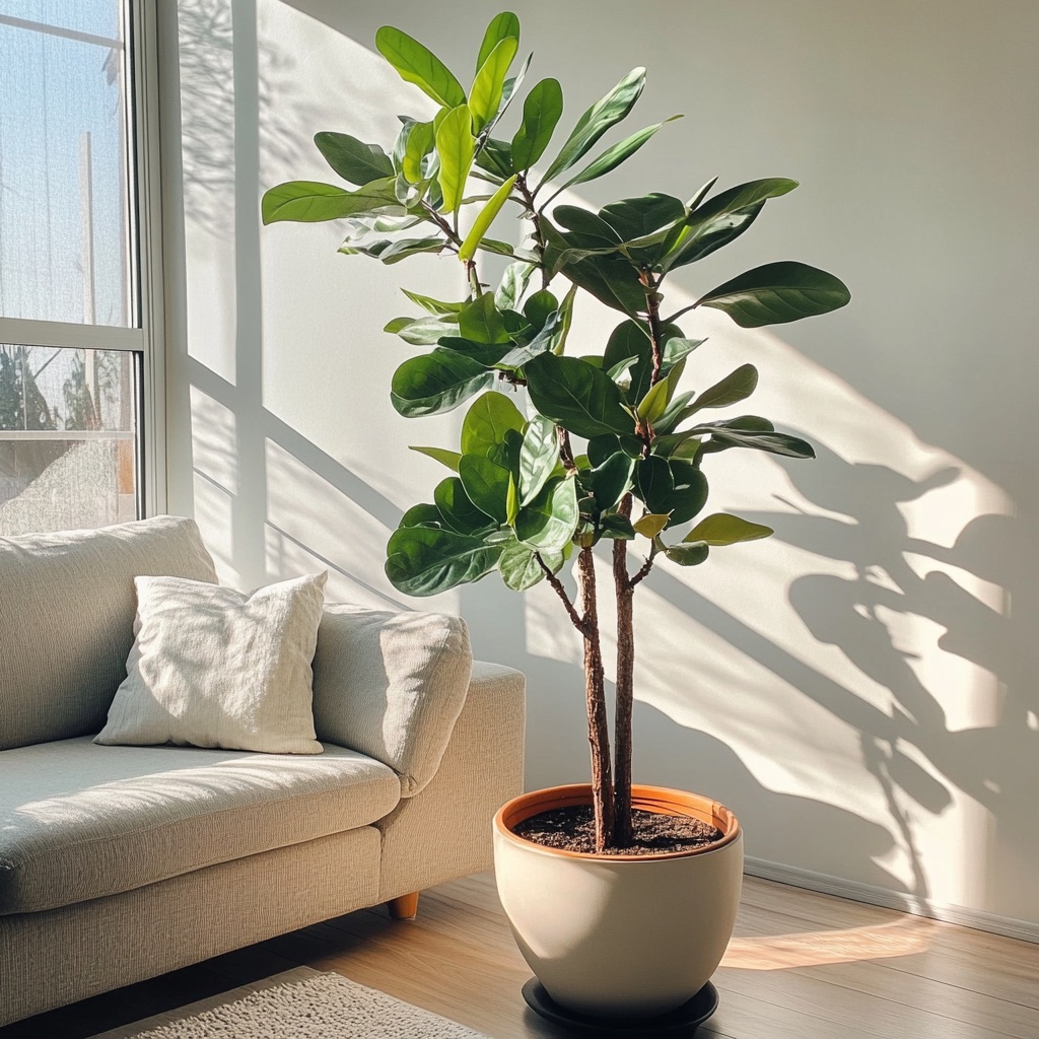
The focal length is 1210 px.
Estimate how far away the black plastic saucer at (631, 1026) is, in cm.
208.2
